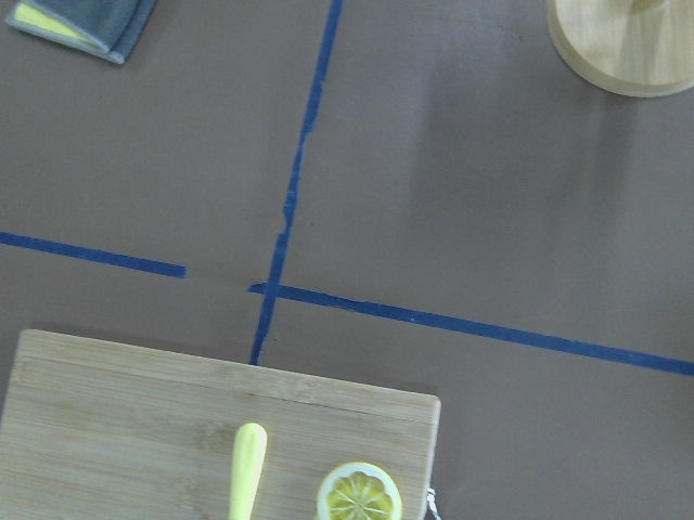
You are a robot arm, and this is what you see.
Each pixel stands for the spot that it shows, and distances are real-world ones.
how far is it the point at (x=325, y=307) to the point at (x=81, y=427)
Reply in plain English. The 3D distance between the point at (x=325, y=307) and the point at (x=81, y=427) comes to 20.6 cm.
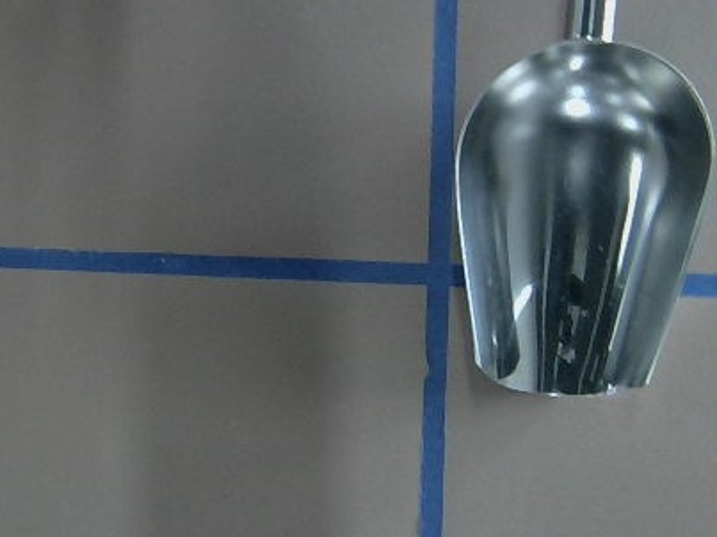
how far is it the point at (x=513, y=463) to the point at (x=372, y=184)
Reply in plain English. The 3D distance between the point at (x=513, y=463) and the point at (x=372, y=184) comes to 13.8 cm.
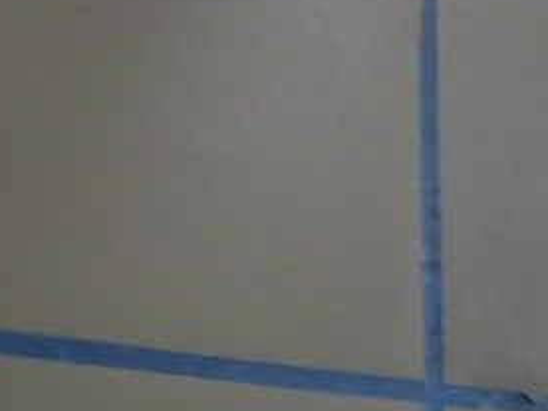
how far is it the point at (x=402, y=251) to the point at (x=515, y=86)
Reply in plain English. The 3D distance between the point at (x=402, y=251) and the point at (x=515, y=86) comes to 11.1 cm.
